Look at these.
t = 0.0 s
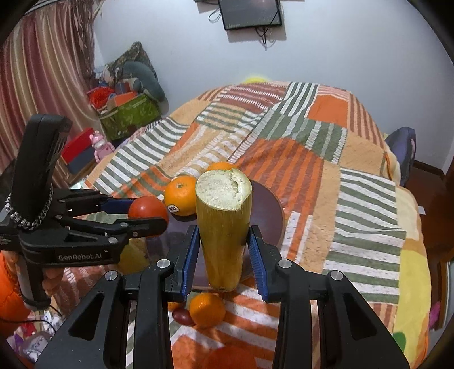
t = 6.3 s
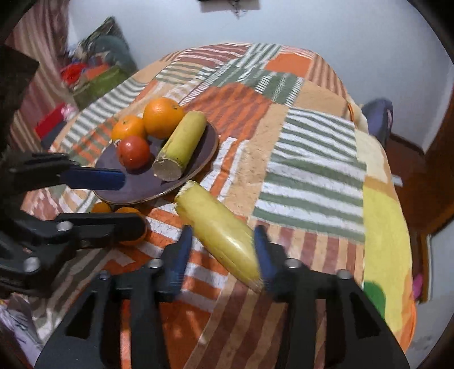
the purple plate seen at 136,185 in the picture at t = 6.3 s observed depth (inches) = 7.9
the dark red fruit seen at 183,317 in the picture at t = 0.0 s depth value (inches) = 5.6
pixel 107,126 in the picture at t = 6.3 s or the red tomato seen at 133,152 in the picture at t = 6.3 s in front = red tomato seen at 133,152 in the picture at t = 6.3 s
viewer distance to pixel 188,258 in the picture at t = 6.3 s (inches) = 3.5
